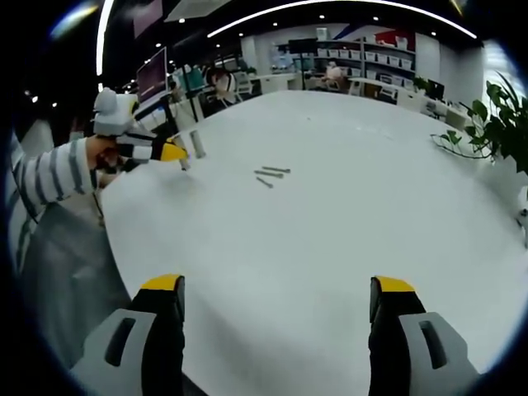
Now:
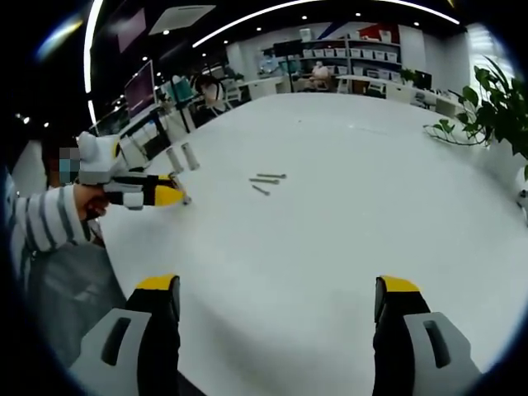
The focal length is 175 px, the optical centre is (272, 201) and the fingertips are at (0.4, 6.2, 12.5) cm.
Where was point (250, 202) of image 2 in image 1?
[253, 194]
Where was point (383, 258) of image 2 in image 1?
[380, 261]
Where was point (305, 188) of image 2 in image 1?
[309, 184]
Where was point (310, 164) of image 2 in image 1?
[315, 161]
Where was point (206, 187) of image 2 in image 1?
[212, 175]
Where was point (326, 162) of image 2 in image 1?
[331, 160]
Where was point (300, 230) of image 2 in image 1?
[300, 225]
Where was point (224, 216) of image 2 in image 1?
[227, 205]
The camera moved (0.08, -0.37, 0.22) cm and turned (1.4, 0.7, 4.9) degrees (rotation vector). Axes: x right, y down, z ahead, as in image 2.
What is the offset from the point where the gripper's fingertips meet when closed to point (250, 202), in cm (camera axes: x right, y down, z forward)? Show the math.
In image 1: (253, 194)
Lens distortion: small
Corrected for the turn = (253, 194) rotated by (-1.4, -0.7, -4.9) degrees = (251, 200)
Shift in y = 200 - 202 = -2 px, too small to triangulate
Depth: about 25.7 cm
Right of the camera = (x - centre x) * depth / focal length = (250 - 272) * 25.7 / 175 = -3.2 cm
Down from the camera = (y - centre y) * depth / focal length = (202 - 201) * 25.7 / 175 = 0.1 cm
Offset = (right, down, depth) - fingertips = (-3.2, 0.1, 25.7) - (0.4, 6.2, 12.5) = (-3.6, -6.1, 13.2) cm
Is that point where the fingertips would close? no
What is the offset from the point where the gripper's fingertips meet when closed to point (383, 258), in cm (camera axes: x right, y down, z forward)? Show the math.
In image 1: (380, 261)
Lens distortion: too large to triangulate
Depth: about 15.3 cm
Right of the camera: about 11.8 cm
Down from the camera: about 6.1 cm
Offset = (right, down, depth) - fingertips = (11.8, 6.1, 15.3) - (0.4, 6.2, 12.5) = (11.4, -0.1, 2.8) cm
Is that point where the fingertips would close? no
